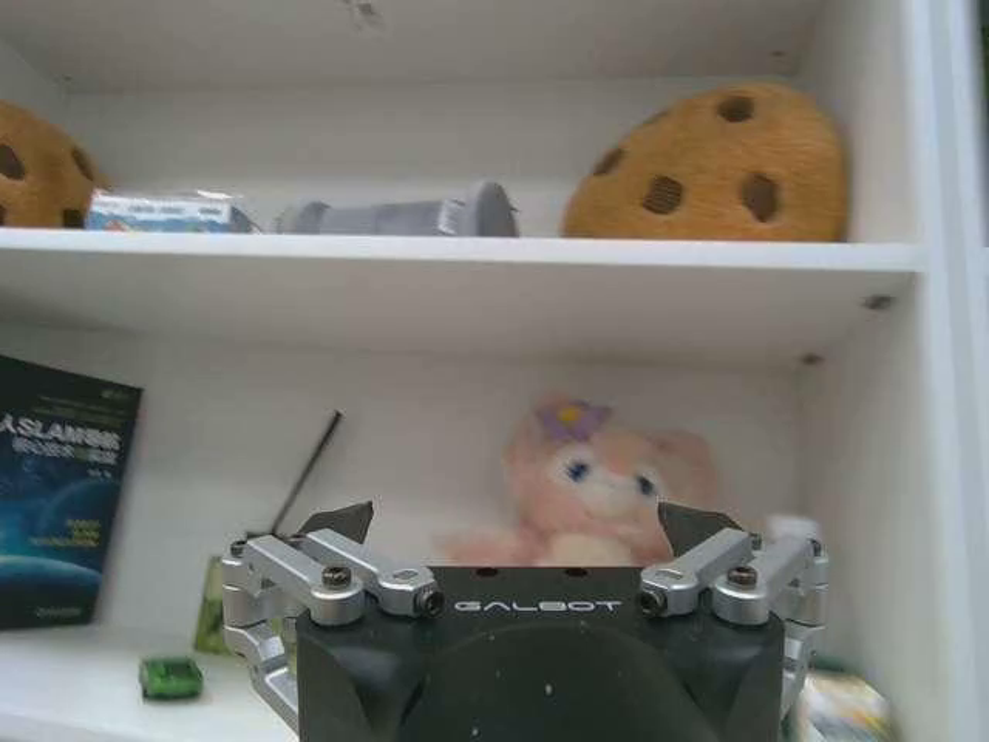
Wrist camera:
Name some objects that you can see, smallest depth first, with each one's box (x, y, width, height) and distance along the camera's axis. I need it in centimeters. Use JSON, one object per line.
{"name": "brown cookie plush pillow", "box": [562, 83, 286, 158], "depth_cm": 6.4}
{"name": "dark blue book", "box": [0, 356, 142, 272], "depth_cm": 9.5}

